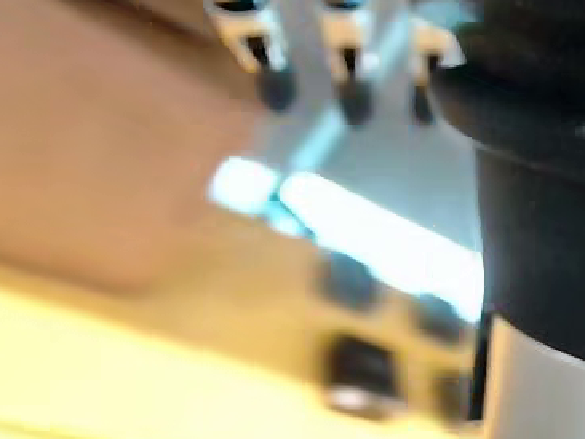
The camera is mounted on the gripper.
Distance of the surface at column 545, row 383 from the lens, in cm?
10.5
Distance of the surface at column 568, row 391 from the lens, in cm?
10.1
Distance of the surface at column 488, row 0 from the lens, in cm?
8.0
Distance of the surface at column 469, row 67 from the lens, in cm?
8.5
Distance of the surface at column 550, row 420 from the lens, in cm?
10.7
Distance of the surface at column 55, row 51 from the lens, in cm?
39.0
